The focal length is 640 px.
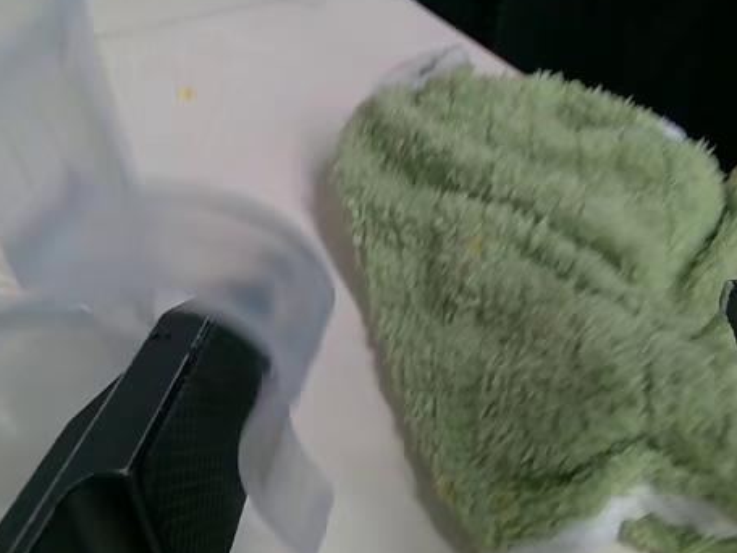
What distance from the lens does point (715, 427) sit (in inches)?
4.81

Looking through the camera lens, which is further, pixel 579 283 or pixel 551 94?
pixel 551 94

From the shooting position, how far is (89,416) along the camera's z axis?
6.6 centimetres

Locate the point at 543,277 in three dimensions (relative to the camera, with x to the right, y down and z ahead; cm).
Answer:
(4.0, 0.0, 14.4)

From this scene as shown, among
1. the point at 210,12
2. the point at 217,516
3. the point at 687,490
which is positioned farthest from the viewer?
the point at 210,12

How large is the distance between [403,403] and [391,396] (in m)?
0.012

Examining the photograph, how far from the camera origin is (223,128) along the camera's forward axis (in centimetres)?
23.1

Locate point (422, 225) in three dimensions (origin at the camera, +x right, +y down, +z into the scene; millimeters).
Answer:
(14, -13, 166)

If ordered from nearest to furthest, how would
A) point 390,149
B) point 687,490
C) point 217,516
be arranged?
point 217,516 → point 687,490 → point 390,149

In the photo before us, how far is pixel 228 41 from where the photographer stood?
0.915 feet

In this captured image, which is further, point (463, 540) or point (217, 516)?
point (463, 540)

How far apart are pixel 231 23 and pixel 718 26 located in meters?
0.222

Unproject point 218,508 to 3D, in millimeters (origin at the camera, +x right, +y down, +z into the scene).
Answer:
(-17, 27, 76)

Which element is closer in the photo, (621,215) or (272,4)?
(621,215)

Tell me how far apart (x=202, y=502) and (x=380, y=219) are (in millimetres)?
111

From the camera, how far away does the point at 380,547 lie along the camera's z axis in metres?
0.133

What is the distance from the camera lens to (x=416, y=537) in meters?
0.135

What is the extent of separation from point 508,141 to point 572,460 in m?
0.095

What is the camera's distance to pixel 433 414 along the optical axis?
0.139 m

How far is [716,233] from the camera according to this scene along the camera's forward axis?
0.555 ft

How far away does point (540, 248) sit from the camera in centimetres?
15.2

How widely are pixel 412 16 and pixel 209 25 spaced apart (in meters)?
0.099

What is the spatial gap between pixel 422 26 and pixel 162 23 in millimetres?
121
